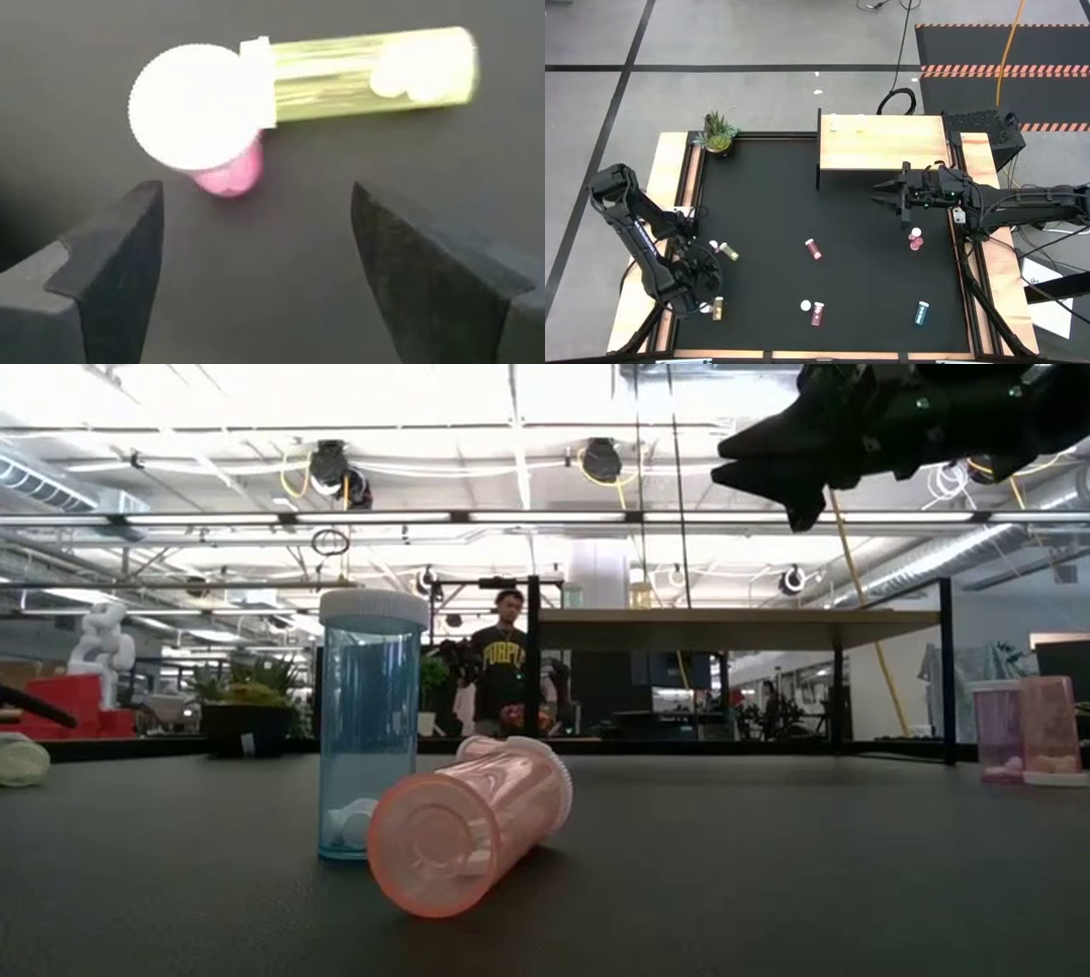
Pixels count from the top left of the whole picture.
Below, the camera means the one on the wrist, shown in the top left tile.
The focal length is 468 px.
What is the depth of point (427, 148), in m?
0.14
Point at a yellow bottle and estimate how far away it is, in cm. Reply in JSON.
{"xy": [366, 78], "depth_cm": 13.5}
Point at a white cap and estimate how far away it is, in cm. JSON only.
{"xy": [199, 116], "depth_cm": 9.0}
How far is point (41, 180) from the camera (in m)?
0.16
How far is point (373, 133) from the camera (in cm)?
14.4
